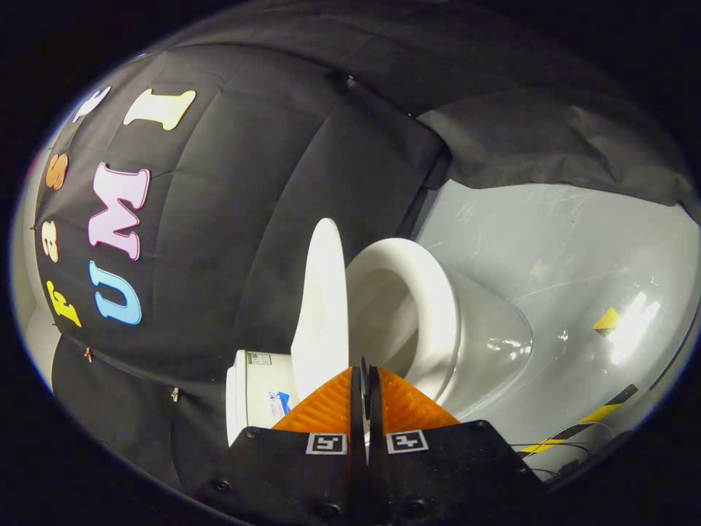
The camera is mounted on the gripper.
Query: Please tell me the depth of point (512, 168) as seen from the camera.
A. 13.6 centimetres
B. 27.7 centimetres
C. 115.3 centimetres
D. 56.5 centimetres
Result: D
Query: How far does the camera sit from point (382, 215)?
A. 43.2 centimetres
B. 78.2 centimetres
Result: B
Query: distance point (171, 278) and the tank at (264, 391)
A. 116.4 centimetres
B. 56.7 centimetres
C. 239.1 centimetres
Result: B
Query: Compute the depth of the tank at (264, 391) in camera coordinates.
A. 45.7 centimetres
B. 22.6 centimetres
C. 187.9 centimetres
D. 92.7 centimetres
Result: A
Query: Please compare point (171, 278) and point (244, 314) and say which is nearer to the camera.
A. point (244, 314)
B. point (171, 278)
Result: B
